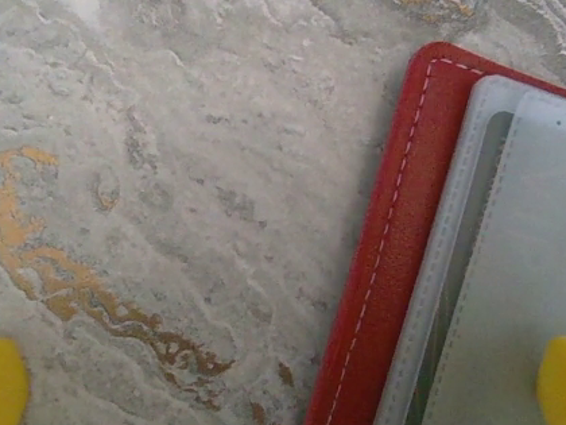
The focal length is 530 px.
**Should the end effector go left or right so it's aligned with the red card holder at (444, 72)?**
right

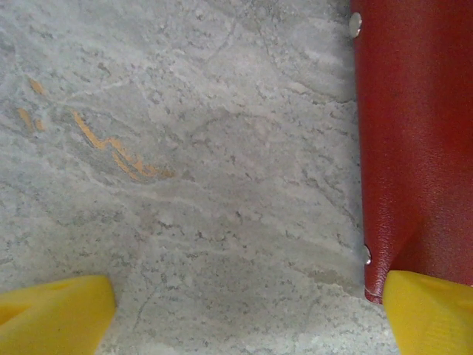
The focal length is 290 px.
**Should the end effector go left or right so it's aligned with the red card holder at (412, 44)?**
right

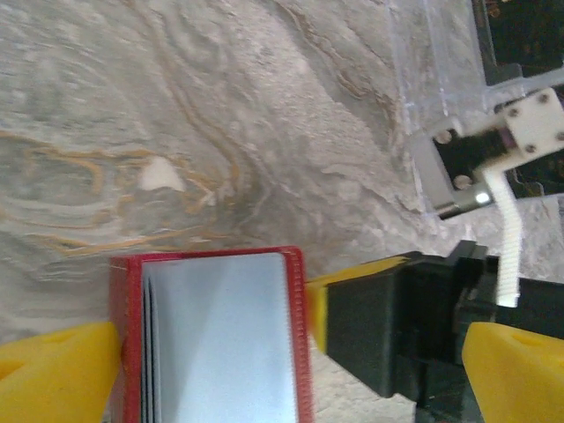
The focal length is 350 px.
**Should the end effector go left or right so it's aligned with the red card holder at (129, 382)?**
left

